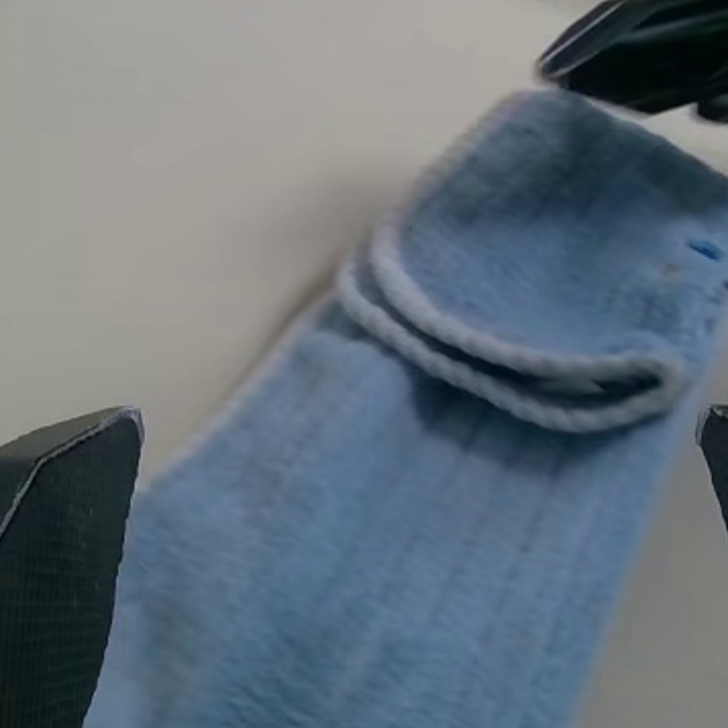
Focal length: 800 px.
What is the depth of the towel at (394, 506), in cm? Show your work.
Actual size ≈ 10.4 cm
Edges: (213, 430), (615, 599)
Size in pixels = sqrt((615 - 213)^2 + (599 - 430)^2) = 436 px
Distance from the camera = focal length * actual size / size in pixels = 800 * 10.4 / 436 = 19.1 cm
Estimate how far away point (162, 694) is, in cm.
14.9
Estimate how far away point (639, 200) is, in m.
0.28
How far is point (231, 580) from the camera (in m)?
0.17
